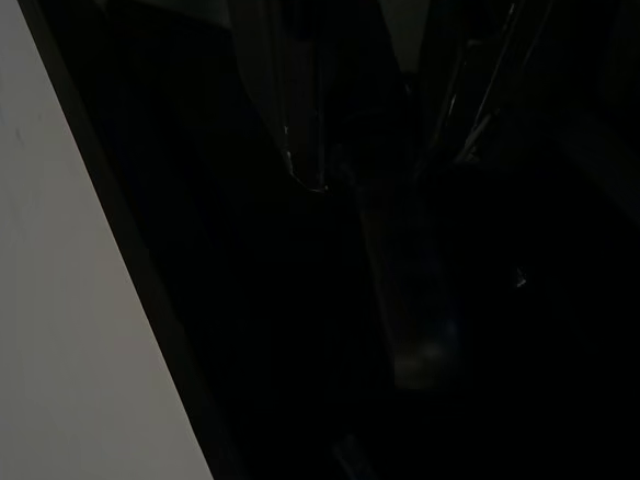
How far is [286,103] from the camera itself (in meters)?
0.075

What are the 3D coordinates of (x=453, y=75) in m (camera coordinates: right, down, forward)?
(0.022, -0.027, 0.072)

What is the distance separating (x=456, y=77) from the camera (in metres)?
0.072

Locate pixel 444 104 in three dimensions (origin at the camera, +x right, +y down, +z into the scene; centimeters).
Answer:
(2.2, -2.4, 7.7)

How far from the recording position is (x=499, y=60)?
0.070 meters

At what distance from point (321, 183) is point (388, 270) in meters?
0.032

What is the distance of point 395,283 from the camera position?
7.1 centimetres

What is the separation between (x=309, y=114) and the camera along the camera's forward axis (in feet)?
0.259

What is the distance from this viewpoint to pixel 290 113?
7.8cm

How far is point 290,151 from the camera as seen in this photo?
87 mm

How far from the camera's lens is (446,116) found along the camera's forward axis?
0.080 m

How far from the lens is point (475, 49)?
0.224 feet

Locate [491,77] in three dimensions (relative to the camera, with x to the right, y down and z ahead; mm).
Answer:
(29, -27, 72)
